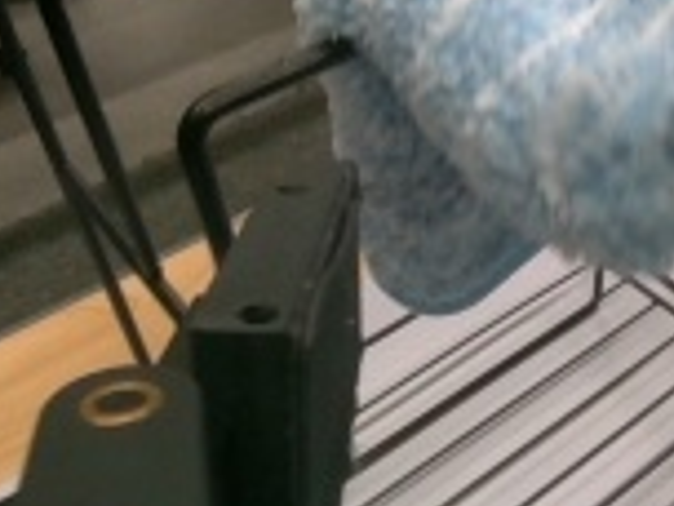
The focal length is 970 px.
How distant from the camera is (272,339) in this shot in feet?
0.242

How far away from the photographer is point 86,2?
77.65 inches

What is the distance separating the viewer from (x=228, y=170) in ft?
5.137

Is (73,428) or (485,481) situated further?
(485,481)

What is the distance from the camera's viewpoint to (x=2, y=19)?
223mm

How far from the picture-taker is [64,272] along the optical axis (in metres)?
1.417

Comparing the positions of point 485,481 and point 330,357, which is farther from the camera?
point 485,481

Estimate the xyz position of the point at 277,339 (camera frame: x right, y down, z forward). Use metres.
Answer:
(-0.004, 0.006, 0.074)

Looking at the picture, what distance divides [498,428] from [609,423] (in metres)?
0.046

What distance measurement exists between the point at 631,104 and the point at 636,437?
0.937ft

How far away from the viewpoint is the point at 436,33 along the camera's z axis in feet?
0.476

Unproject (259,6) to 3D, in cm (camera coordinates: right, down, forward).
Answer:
(-15.0, -48.9, 190.6)

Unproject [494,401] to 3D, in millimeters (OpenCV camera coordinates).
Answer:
(68, 63, 413)

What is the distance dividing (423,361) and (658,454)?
0.109 m

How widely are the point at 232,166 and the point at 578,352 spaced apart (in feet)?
3.913

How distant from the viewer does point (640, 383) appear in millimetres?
410

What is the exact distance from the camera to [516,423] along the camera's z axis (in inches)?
15.87

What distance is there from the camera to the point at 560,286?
1.495ft
